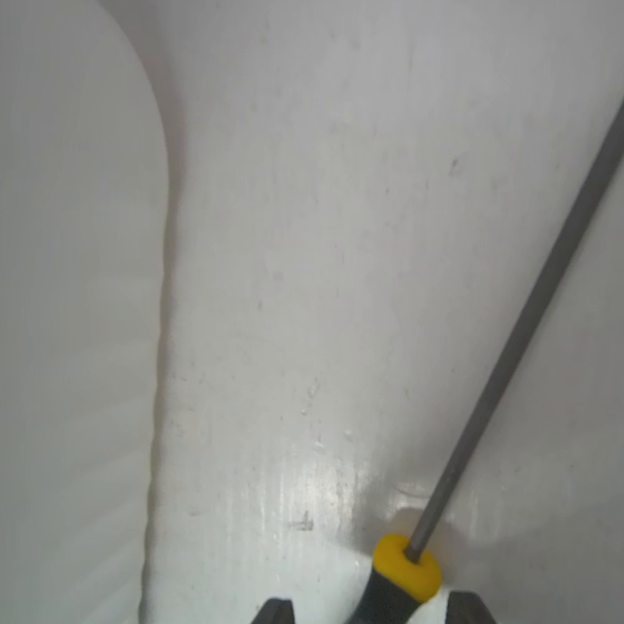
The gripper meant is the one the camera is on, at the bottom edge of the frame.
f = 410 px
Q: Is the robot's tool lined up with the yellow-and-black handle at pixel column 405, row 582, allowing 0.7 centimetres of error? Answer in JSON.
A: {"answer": false}
